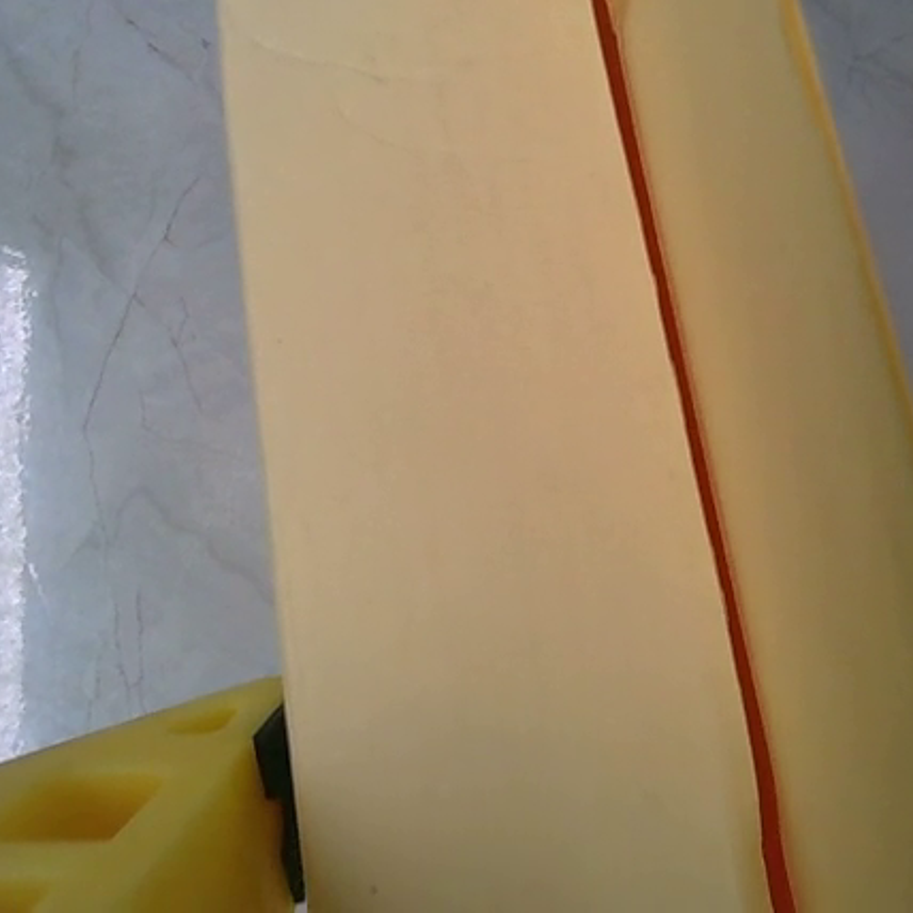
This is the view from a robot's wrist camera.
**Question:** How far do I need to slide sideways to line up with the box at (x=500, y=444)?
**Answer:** 0.6 centimeters to the left

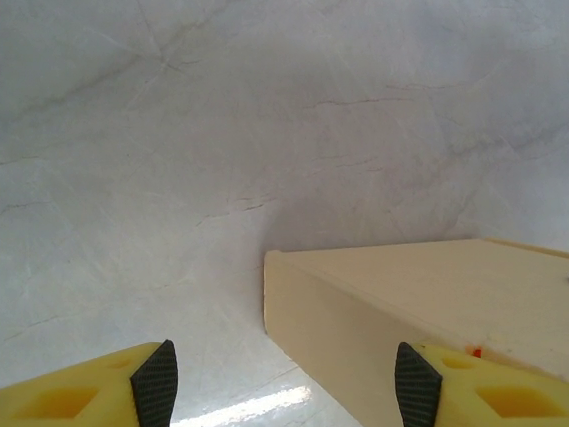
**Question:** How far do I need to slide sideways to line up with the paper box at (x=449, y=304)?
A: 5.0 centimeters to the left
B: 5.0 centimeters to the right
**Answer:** B

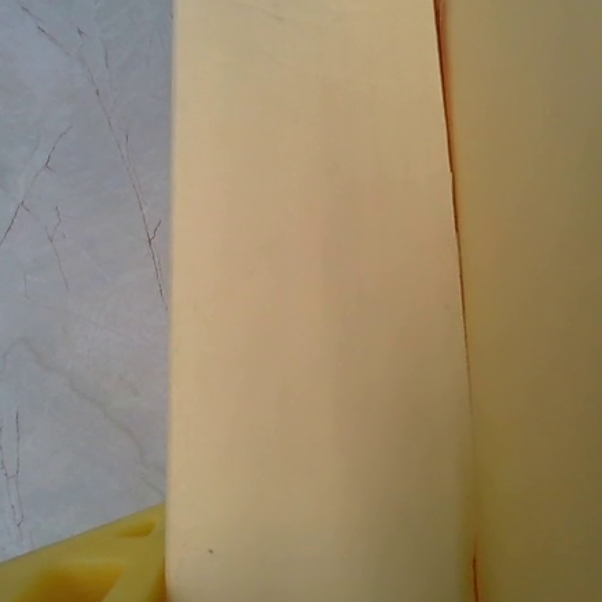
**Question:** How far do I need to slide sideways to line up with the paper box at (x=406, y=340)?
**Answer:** 1.1 centimeters to the right

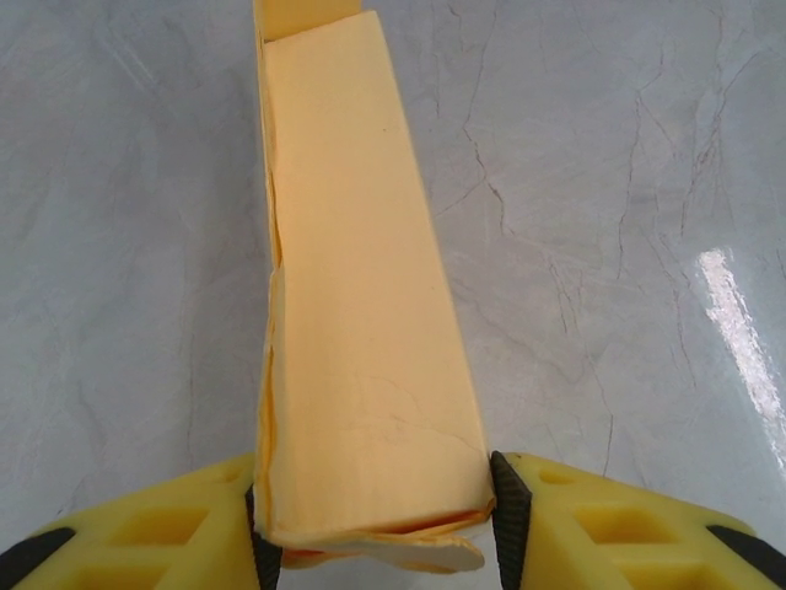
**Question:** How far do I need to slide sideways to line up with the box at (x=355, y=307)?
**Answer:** 0.7 centimeters to the left

